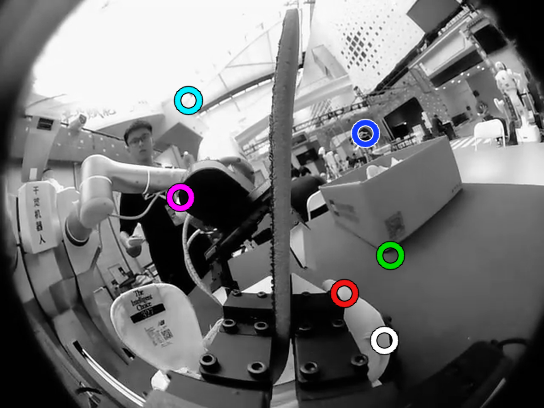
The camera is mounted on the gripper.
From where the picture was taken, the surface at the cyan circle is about 201 in away.
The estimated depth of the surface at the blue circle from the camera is 236 in.
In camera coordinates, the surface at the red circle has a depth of 4 in.
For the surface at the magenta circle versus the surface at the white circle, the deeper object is the surface at the magenta circle.
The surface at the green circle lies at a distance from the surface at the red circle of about 9 in.
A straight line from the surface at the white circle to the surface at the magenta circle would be 9 in long.
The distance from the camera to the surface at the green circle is 11 in.
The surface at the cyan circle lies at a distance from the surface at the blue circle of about 273 in.
